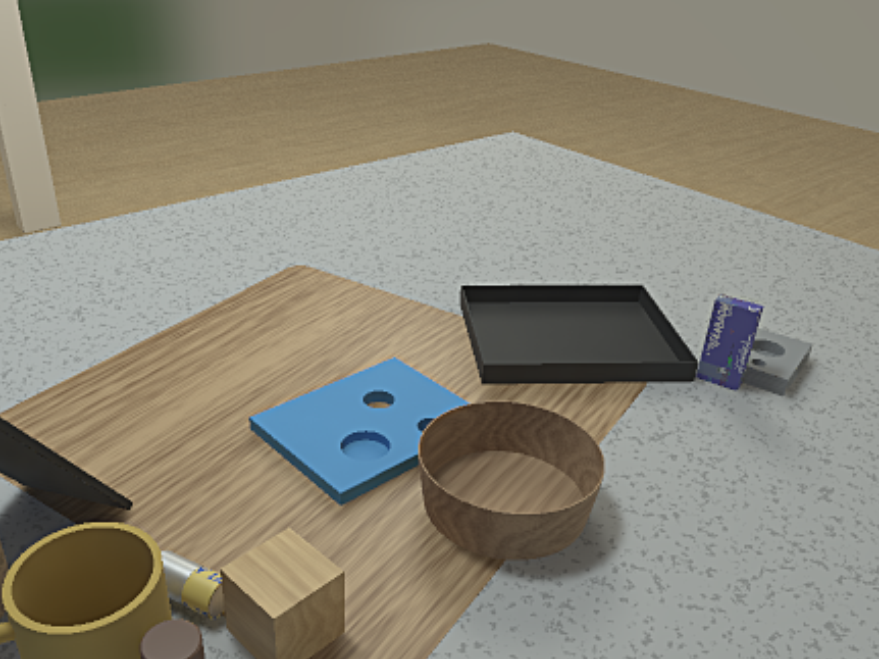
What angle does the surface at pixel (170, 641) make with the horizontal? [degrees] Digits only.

0

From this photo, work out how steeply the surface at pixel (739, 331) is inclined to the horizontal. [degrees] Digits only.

89

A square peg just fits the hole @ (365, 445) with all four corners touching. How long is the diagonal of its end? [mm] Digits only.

39

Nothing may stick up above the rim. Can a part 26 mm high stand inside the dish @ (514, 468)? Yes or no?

yes

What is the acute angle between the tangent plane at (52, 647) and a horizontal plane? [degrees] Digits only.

90

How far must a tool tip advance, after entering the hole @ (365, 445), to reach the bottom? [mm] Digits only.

9

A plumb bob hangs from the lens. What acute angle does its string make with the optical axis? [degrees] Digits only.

62

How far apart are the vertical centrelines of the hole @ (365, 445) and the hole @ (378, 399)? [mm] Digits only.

67

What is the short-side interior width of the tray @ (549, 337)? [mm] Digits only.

160

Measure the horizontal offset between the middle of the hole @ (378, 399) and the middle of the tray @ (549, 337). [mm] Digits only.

230

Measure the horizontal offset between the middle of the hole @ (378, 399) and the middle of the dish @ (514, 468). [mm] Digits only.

151

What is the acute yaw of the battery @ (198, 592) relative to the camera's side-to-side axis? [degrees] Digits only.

26

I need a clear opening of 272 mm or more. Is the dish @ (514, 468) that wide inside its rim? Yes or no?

no

